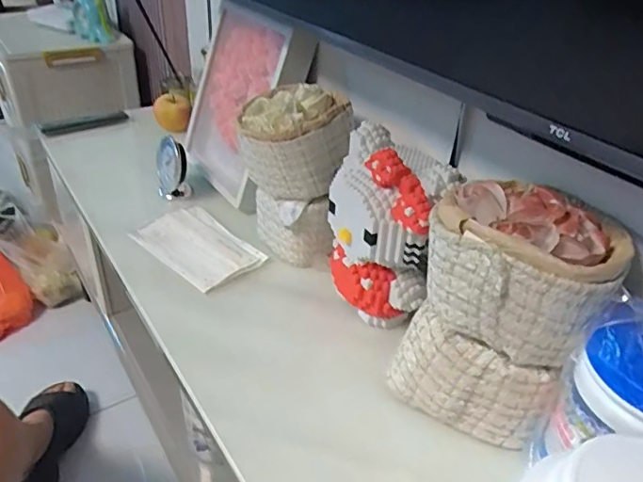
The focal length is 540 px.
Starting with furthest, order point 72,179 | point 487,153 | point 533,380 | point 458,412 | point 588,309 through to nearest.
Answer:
point 72,179 > point 487,153 > point 458,412 > point 533,380 > point 588,309

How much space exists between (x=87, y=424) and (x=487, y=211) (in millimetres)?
868

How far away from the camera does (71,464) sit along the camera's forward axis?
951 millimetres

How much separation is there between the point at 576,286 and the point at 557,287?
0.013 meters

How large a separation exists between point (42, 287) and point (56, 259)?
0.237ft

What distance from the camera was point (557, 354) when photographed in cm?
44.1

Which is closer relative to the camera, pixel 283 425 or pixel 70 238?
pixel 283 425

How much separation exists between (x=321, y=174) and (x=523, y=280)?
0.328 meters

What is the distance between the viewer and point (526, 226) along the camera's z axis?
41.7 centimetres

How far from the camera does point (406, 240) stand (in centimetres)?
54.4

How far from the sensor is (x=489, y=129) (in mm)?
576

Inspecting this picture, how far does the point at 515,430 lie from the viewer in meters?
0.493

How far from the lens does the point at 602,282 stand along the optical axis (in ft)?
1.288

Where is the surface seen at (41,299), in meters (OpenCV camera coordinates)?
(-0.623, 0.131, 1.206)

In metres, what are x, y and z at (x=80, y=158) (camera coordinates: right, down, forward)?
(-0.494, -0.169, 1.111)

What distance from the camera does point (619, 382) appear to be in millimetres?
374

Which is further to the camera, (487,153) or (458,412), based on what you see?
(487,153)

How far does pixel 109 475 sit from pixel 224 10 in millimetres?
812

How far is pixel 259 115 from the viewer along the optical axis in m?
0.666

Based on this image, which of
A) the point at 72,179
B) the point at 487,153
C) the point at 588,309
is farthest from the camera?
the point at 72,179

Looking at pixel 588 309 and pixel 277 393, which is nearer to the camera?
pixel 588 309

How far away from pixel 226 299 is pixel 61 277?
73.6cm

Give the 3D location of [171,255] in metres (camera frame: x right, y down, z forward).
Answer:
(-0.204, 0.020, 0.738)
